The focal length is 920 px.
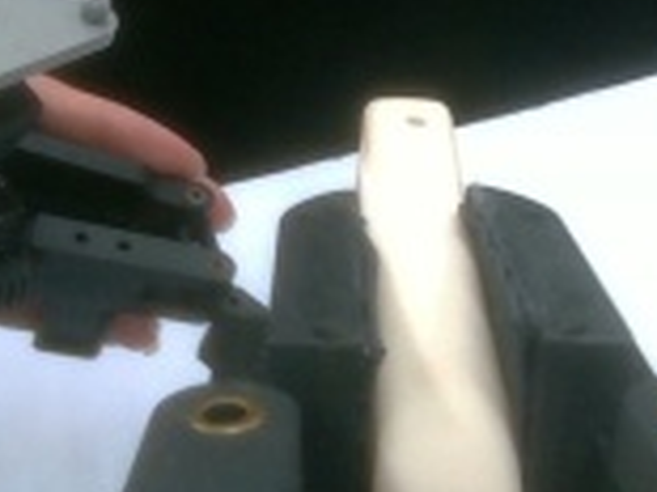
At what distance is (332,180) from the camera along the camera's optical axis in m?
0.494

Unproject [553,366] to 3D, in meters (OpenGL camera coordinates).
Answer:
(0.019, -0.010, -0.077)

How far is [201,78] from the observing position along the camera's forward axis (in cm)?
118.7

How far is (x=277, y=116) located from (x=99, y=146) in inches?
40.95

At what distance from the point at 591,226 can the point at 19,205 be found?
293mm

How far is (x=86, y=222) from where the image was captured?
22.7 centimetres

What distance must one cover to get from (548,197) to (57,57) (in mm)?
325

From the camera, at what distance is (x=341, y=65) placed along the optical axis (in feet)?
4.155

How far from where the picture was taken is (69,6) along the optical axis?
18.3 cm

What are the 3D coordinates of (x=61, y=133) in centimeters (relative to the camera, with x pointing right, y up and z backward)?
(-6.6, 2.8, -22.7)

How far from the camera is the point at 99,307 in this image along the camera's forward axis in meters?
0.223

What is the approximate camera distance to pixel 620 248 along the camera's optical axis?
0.418m

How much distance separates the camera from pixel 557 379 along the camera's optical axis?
7.7 centimetres

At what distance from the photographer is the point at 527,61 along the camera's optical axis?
4.563 ft

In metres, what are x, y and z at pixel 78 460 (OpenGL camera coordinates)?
(-0.093, -0.080, -0.348)
